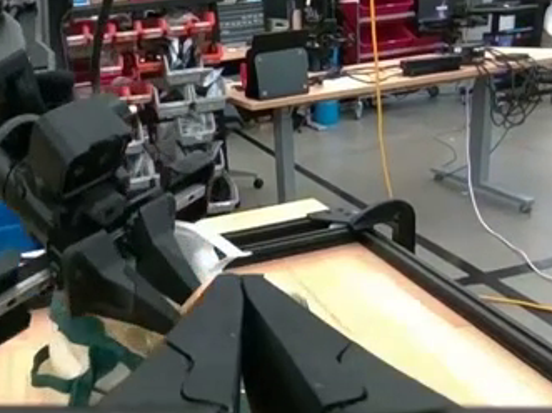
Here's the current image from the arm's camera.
The Euclidean distance from the surface at (431, 2) to the surface at (481, 100) measures 235 centimetres.
Taking depth into account, the surface at (512, 132) and the surface at (264, 152) are 187 centimetres apart.
Of the two, the surface at (411, 353) and the surface at (155, 74), the one nearest the camera is the surface at (411, 353).
Looking at the surface at (431, 2) and the surface at (481, 100), the camera sits closer to the surface at (481, 100).
